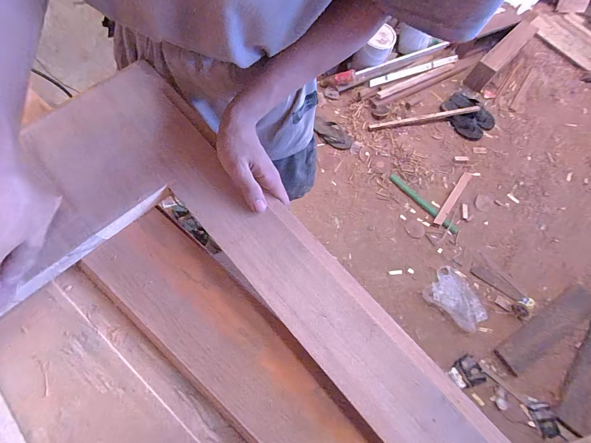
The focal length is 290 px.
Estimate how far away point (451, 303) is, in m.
1.200
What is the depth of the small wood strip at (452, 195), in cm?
141.8
